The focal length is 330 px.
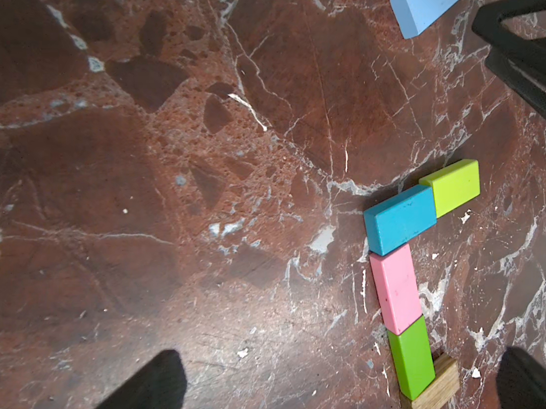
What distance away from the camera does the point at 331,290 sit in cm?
23.2

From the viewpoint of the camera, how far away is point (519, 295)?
344 millimetres

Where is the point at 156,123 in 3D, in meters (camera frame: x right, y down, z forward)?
(-0.054, -0.037, 0.173)

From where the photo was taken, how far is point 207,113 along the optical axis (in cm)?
18.1

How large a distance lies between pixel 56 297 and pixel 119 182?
0.171ft

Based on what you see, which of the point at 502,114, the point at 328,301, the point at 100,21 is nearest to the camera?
the point at 100,21

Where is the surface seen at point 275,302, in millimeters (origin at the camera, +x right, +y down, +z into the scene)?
(4, 56, 215)

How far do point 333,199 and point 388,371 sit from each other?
0.486ft

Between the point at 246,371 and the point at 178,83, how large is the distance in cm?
15.7

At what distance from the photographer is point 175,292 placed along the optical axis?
190 millimetres

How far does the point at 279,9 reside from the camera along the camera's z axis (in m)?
0.187

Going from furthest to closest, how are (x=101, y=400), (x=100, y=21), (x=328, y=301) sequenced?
(x=328, y=301), (x=101, y=400), (x=100, y=21)

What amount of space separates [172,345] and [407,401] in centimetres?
19.6

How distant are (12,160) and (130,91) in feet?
0.166

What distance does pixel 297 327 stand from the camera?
0.224 m

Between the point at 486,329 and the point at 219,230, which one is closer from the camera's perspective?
the point at 219,230

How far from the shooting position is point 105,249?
17.4 centimetres

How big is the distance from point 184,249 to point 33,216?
6.2 cm

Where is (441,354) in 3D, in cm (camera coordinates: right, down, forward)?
(15.7, 13.0, 29.4)

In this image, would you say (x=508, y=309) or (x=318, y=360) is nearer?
(x=318, y=360)

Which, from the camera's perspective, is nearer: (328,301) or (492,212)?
(328,301)

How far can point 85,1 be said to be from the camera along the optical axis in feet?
0.510

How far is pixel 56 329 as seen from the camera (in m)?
0.172
